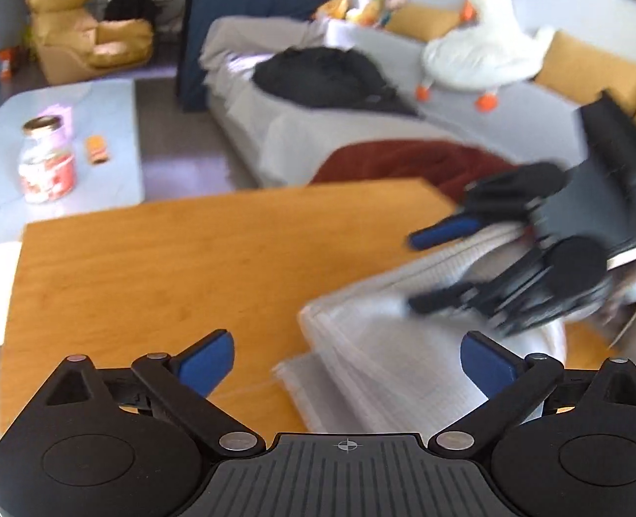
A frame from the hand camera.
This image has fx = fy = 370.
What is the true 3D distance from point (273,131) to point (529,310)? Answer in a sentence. In the real scene, point (273,131) and point (529,310) are separated by 1101 millimeters, point to point.
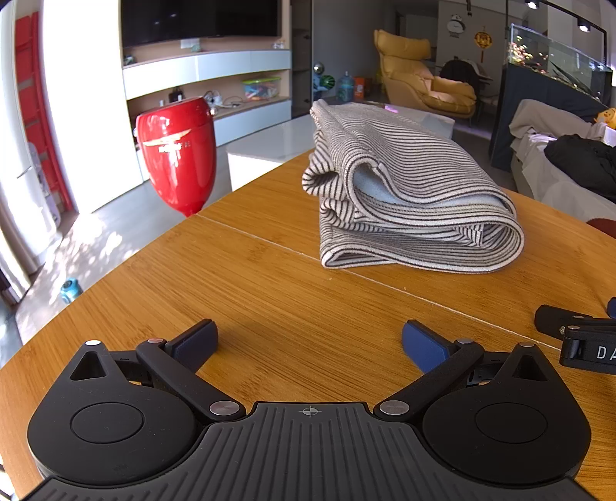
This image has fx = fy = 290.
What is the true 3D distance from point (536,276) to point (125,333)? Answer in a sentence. In the real scene, point (536,276) and point (125,333) are separated by 321 millimeters, point to point.
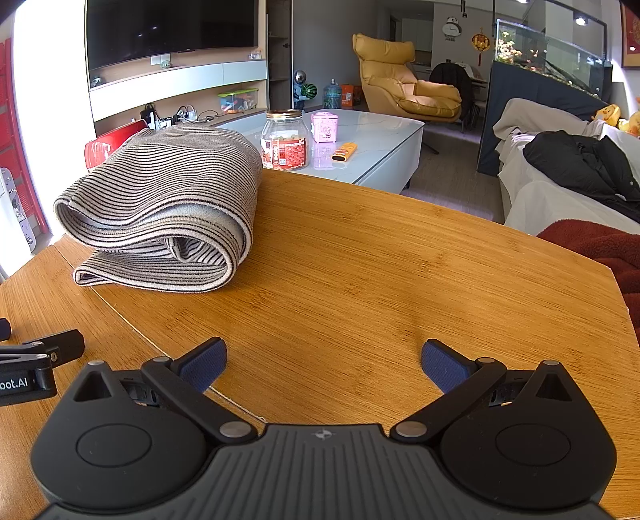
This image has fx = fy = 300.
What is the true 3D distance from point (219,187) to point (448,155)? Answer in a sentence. In the real scene, point (219,187) and point (448,155) are separated by 2520 millimeters, point to point.
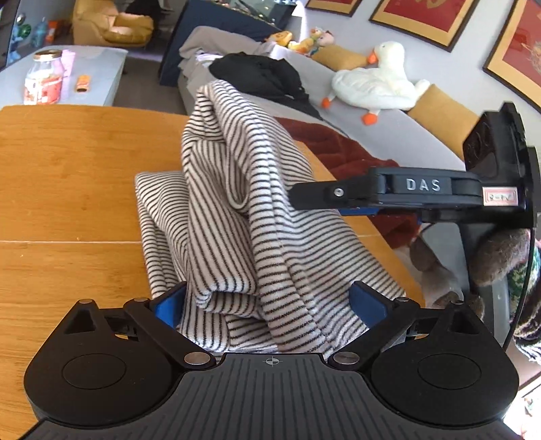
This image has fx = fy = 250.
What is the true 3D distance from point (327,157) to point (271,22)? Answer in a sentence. In the real scene, point (327,157) and point (271,22) are separated by 2272 millimeters, point to point.
